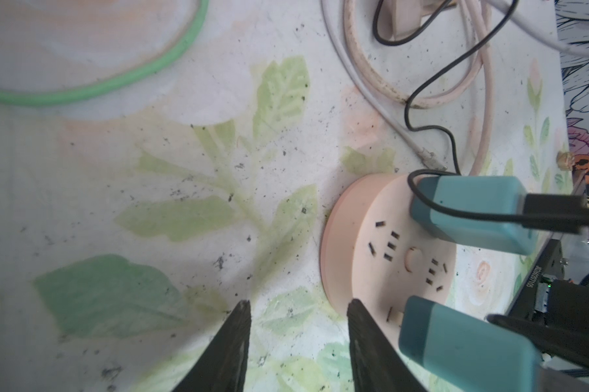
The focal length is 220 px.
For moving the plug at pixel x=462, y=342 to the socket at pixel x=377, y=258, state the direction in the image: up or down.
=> Up.
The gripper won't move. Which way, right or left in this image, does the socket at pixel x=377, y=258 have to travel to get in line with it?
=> Left.
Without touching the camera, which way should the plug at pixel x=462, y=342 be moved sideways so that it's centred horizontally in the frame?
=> Left.
